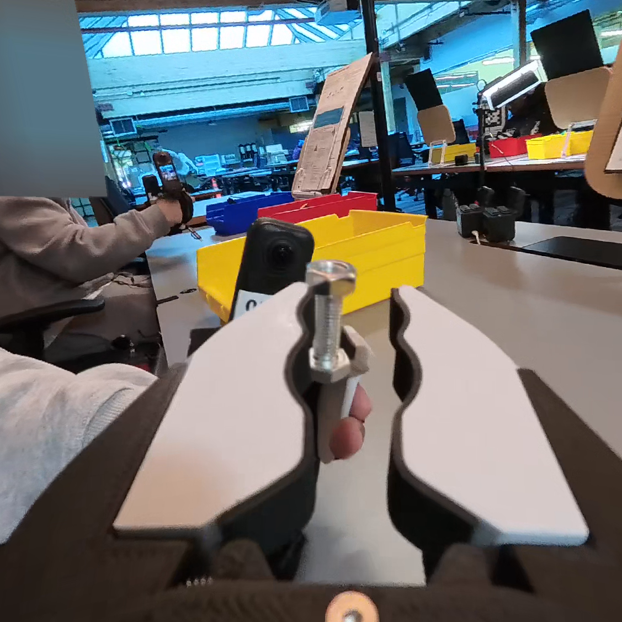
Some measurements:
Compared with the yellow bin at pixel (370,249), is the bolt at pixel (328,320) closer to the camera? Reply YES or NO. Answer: YES
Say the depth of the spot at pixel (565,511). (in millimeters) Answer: 63
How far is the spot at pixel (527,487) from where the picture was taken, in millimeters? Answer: 67
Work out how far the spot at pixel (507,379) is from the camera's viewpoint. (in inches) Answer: 3.5
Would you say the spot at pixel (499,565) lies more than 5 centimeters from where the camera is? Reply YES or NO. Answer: YES
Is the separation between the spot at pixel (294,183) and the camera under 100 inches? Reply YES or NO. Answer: YES
